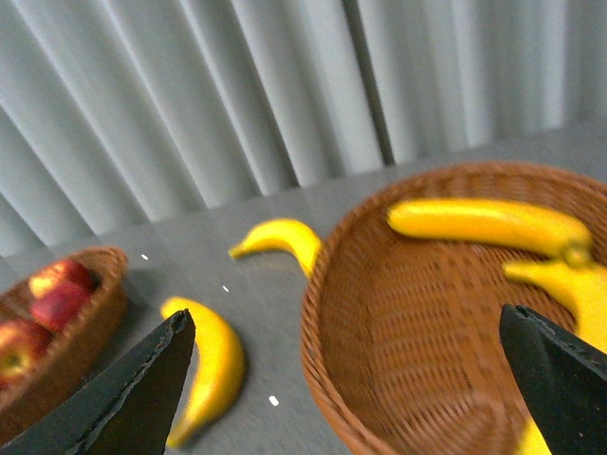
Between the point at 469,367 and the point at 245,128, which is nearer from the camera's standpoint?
the point at 469,367

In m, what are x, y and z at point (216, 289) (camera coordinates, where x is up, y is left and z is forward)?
(-0.070, 0.106, 0.459)

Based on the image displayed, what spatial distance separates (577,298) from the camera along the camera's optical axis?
9.32 inches

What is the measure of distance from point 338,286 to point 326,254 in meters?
0.030

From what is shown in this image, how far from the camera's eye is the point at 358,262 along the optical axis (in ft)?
1.191

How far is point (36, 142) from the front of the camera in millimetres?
674

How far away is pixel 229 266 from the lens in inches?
19.38

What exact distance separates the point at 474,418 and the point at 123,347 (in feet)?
1.191

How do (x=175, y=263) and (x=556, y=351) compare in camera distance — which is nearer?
(x=556, y=351)

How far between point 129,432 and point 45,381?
33.5 centimetres

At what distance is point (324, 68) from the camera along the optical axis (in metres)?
0.566

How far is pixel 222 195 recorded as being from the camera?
0.717m

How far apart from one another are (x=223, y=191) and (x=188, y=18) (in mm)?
292

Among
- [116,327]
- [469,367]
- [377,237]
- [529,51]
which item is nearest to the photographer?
[469,367]

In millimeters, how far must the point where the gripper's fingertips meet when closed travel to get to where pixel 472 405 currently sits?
192

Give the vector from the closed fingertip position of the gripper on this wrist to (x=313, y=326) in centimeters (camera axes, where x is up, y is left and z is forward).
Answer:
(-4.4, 0.1, 16.7)

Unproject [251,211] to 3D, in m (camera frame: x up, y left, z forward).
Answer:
(0.032, 0.083, 0.606)

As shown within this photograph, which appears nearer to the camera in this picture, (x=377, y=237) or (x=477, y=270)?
(x=477, y=270)

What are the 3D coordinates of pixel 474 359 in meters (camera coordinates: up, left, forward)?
(-0.090, -0.120, 0.263)

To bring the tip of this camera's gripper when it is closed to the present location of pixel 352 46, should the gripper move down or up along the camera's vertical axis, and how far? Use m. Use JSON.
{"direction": "up", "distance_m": 0.287}

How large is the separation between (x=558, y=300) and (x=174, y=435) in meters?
0.299

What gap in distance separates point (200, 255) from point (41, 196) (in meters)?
0.456

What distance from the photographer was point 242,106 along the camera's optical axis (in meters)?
0.606

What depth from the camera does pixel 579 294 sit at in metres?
0.237

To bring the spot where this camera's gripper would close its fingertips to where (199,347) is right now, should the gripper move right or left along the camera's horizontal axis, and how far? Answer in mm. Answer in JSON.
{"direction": "left", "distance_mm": 102}

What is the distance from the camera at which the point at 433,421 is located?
0.239m

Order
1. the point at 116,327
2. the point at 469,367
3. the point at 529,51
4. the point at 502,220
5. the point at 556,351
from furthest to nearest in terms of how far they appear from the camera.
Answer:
the point at 529,51 > the point at 116,327 > the point at 502,220 > the point at 469,367 > the point at 556,351
